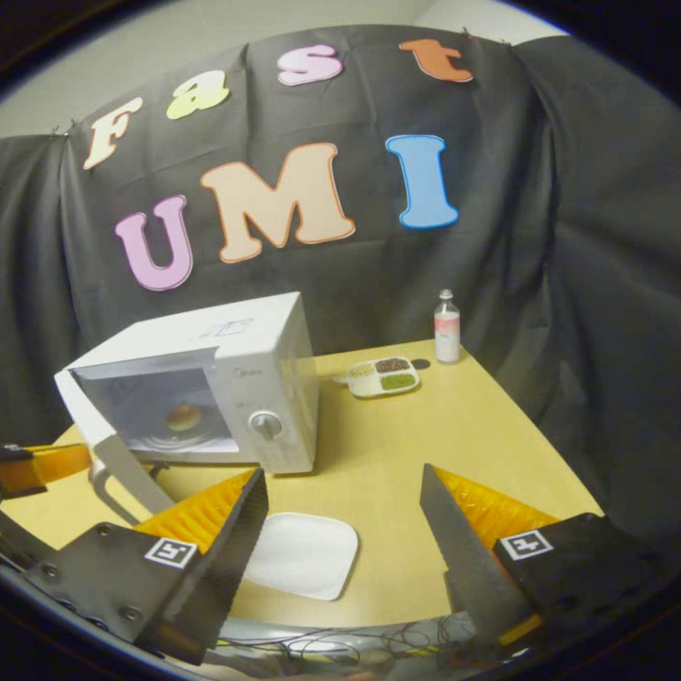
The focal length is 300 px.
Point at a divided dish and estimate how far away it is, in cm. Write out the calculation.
Pixel: (383, 375)
Endpoints: (344, 383), (417, 371)
Span in the image = √((417 - 344)² + (383 - 371)²) = 74 px
Actual span ≈ 16.7 cm
Depth = focal length × actual span / span in the image = 300 × 16.7 / 74 = 67.7 cm
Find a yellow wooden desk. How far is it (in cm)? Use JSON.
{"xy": [395, 445], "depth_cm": 46.7}
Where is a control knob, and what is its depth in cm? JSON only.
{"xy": [267, 426], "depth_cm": 37.3}
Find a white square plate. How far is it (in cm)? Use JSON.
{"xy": [304, 553], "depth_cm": 28.7}
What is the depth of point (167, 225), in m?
0.680
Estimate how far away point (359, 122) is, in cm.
54.6
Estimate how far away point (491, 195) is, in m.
0.607
